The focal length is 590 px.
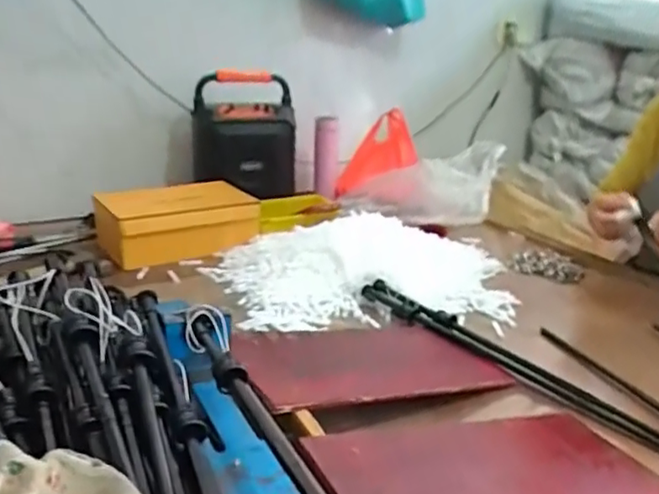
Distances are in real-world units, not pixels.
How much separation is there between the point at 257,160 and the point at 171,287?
416 mm

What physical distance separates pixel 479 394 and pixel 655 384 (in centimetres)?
26.9

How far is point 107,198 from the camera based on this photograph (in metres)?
1.22

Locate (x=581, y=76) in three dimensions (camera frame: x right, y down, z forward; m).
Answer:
(0.755, -0.510, 1.770)

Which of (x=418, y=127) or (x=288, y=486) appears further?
(x=418, y=127)

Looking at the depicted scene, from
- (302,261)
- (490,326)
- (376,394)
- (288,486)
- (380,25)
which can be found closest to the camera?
(288,486)

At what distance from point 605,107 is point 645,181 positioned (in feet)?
2.33

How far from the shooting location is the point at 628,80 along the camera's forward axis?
1651mm

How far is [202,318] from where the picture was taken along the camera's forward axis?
60.5cm

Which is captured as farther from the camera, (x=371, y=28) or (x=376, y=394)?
(x=371, y=28)

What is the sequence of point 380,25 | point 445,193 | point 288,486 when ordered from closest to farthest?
point 288,486 → point 445,193 → point 380,25

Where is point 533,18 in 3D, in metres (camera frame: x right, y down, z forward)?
(0.633, -0.709, 1.834)

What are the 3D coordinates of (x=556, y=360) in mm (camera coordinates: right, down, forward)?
(334, 168, 871)

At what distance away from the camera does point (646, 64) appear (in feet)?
5.13

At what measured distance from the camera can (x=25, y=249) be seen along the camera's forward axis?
3.725 ft

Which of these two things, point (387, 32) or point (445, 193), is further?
point (387, 32)

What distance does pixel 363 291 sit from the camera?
98.6cm

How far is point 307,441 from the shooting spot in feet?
1.73

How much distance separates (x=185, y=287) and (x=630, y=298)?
76.9cm

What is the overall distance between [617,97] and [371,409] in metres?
1.46

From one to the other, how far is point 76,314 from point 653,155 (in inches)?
40.41

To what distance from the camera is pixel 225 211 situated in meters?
1.17

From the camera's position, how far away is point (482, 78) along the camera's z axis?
1.74 meters
